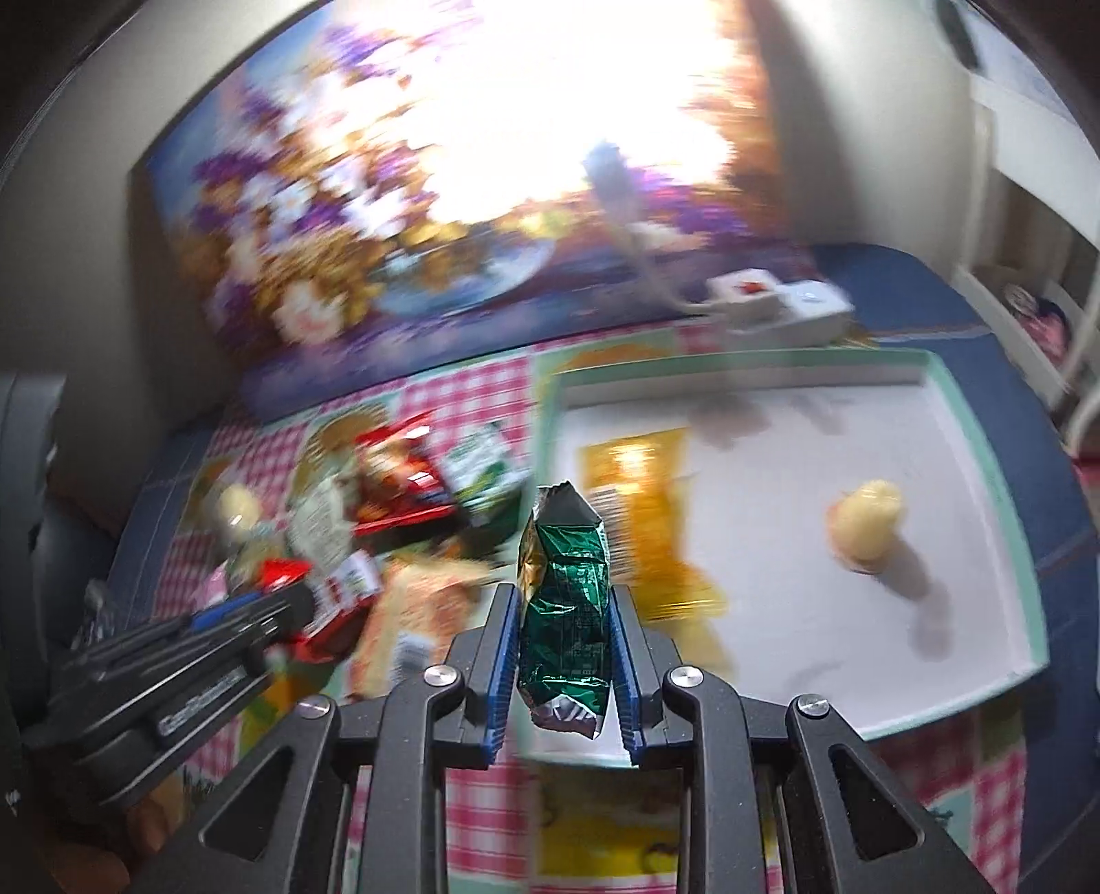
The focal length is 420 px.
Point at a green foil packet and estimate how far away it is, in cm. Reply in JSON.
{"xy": [563, 681], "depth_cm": 9.8}
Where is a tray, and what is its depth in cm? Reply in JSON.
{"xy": [887, 653], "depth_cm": 15.5}
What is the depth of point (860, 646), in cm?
16.3
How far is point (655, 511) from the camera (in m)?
0.185
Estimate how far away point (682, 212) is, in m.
0.270
